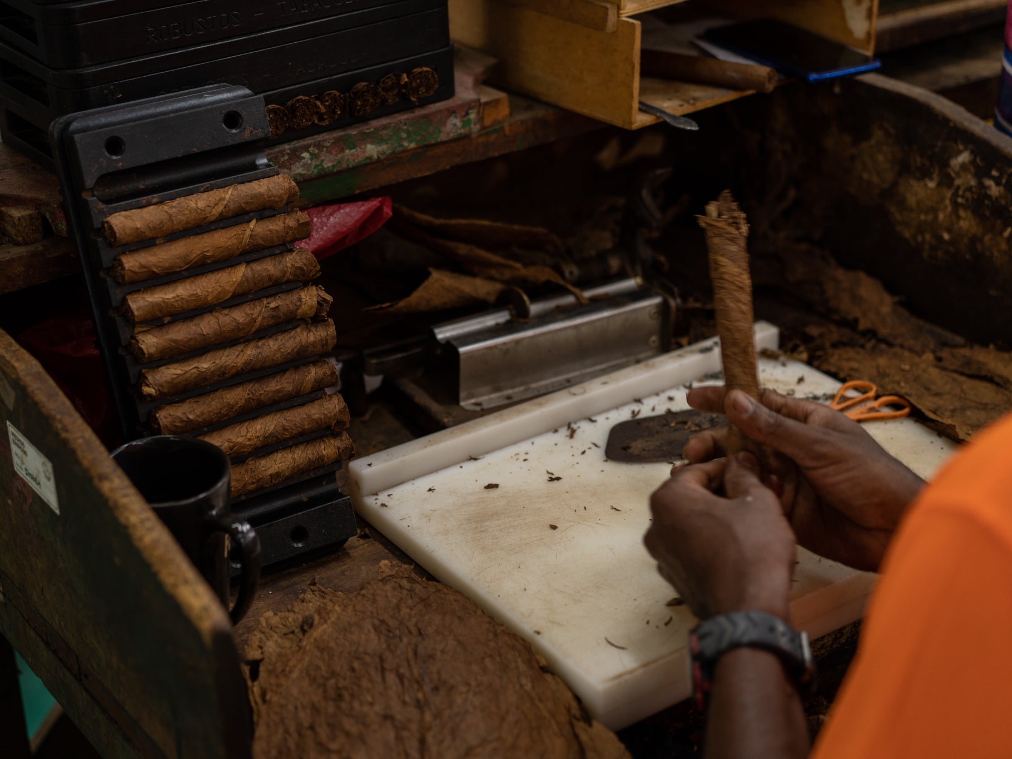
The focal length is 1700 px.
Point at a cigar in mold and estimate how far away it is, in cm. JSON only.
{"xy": [227, 323], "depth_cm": 99.9}
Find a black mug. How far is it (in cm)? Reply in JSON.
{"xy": [194, 507], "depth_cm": 92.5}
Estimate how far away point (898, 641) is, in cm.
76.5
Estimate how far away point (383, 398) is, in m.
1.263
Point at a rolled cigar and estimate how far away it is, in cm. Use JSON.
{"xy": [732, 302], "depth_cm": 95.6}
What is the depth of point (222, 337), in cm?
100.0
